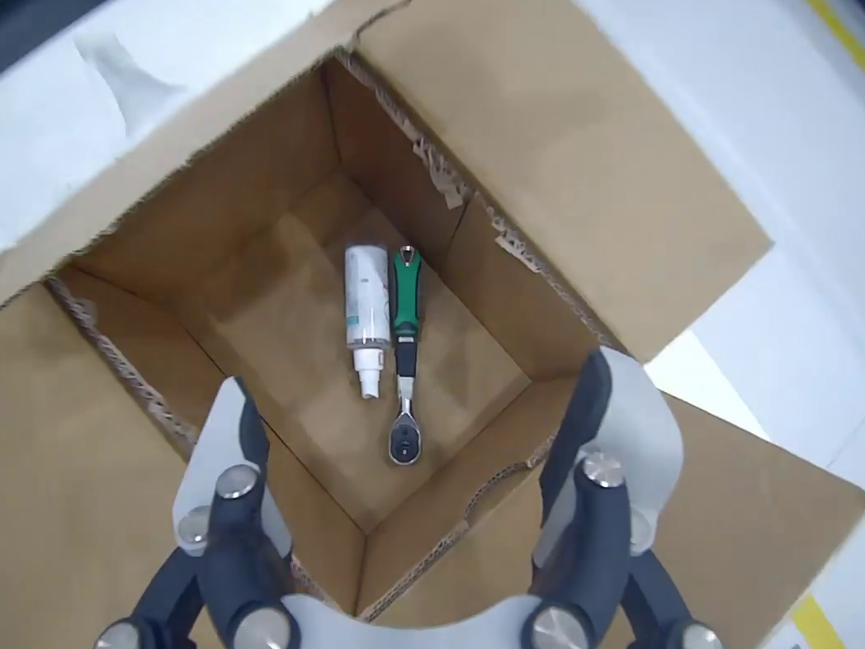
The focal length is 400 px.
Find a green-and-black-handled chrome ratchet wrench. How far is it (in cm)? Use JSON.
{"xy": [406, 262], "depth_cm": 36.9}
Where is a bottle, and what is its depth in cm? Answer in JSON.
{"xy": [366, 262], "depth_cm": 34.8}
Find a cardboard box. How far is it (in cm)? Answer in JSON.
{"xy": [454, 111], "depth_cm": 24.2}
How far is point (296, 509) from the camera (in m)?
0.286
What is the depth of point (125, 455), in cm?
20.5
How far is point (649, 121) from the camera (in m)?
0.242
